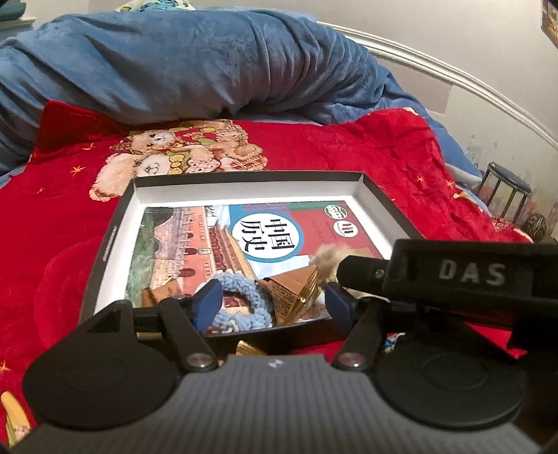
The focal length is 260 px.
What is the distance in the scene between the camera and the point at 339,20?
2.748 feet

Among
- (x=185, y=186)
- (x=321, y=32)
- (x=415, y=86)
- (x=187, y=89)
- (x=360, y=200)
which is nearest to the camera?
(x=185, y=186)

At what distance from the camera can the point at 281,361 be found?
0.198 feet

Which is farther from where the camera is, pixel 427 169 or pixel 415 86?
pixel 415 86

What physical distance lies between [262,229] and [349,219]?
113mm

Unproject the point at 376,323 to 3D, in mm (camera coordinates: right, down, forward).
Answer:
(35, 35, 81)

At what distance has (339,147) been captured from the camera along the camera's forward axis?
539mm

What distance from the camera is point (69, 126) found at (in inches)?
14.77

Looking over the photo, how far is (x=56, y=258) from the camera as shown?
0.208m

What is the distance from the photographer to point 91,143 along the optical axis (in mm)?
435

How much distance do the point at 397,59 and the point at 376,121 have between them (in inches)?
24.92

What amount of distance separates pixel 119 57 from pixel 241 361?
57.0cm

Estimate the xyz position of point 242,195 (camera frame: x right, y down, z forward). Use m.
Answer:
(-0.043, -0.035, 0.332)

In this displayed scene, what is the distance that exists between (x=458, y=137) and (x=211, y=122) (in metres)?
1.282

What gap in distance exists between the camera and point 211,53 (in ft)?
1.440

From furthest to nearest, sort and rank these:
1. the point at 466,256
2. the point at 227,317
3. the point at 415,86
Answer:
the point at 415,86, the point at 227,317, the point at 466,256

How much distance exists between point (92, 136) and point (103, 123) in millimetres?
39

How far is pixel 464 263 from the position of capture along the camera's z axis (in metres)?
0.068

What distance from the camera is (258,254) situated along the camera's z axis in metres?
0.261

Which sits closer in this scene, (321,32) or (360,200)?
(360,200)

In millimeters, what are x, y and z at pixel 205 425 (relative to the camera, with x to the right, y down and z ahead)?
(-14, 40, 38)

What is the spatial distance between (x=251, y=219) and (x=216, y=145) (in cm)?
24.5
